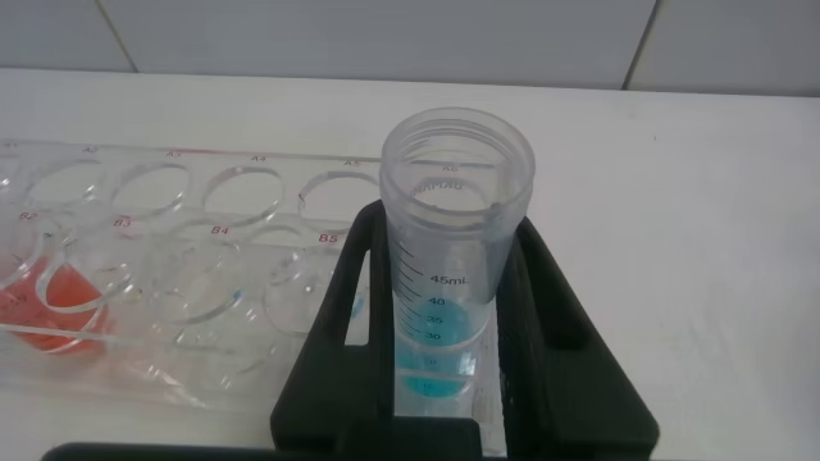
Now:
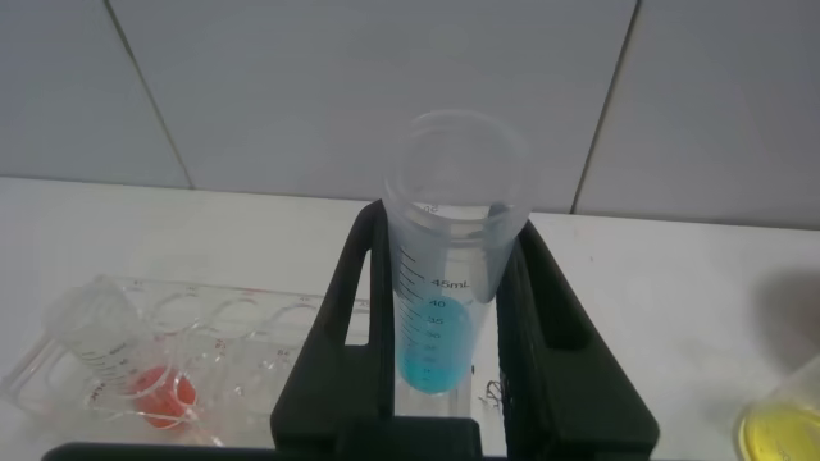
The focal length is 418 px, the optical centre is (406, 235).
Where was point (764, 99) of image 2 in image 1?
out of view
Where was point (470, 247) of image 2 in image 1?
moved
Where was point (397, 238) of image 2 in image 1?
on the gripper
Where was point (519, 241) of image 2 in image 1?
on the gripper
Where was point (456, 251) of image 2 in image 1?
moved
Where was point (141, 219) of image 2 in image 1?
[63, 102]
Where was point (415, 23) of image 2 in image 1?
out of view
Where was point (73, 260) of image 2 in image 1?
out of view
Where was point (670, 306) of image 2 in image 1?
[761, 195]
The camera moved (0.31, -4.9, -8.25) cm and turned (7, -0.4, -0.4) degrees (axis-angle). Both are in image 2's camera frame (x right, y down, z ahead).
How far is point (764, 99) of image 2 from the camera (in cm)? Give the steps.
Same point in image 1: out of view, so can't triangulate
Depth by eye ≈ 31.0 cm
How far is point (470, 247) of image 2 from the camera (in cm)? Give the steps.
Same point in image 1: it moved, so can't triangulate
Depth by eye ≈ 9.5 cm
